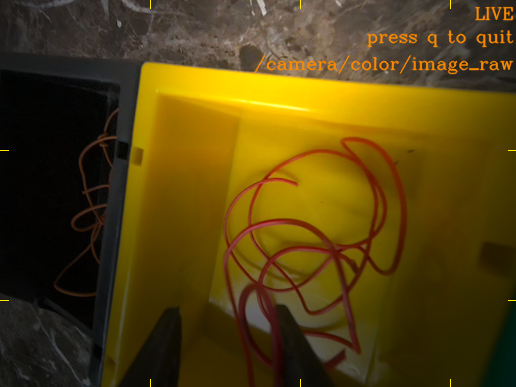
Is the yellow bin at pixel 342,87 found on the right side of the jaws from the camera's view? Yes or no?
Yes.

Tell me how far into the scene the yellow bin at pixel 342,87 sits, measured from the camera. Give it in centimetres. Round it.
7

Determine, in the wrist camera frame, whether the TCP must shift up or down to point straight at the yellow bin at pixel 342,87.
up

